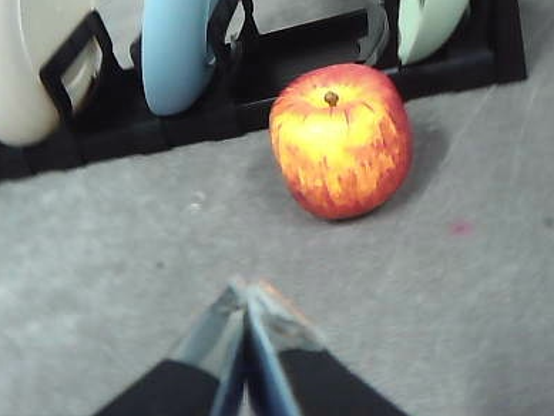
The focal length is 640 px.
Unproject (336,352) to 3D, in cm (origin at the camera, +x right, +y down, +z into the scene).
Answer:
(2.5, 6.0, 27.2)

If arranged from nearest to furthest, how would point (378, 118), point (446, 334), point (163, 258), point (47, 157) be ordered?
point (446, 334)
point (378, 118)
point (163, 258)
point (47, 157)

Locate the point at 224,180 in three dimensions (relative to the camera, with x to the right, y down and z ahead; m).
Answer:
(-0.033, -0.017, 0.398)

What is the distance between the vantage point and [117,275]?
357 mm

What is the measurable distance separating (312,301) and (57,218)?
20.9 cm

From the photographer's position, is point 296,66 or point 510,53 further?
point 296,66

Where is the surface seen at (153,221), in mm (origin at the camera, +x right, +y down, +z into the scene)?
(-75, 8, 387)

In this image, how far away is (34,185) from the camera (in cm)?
46.8

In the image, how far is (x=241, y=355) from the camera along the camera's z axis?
0.374 feet

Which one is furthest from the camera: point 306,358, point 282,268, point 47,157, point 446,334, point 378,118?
point 47,157

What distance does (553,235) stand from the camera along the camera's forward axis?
0.931 feet

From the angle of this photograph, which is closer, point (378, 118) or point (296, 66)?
point (378, 118)

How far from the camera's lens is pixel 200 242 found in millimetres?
357

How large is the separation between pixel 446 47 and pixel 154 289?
220mm

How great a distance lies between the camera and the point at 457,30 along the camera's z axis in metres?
0.38

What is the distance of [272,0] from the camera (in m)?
0.60

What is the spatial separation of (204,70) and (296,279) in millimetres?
163

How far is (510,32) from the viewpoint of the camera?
0.36m

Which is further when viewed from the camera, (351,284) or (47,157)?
(47,157)

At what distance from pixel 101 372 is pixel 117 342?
0.057 ft

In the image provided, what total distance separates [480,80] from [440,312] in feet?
0.56

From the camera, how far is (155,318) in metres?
0.32

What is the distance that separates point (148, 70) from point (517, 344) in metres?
0.25
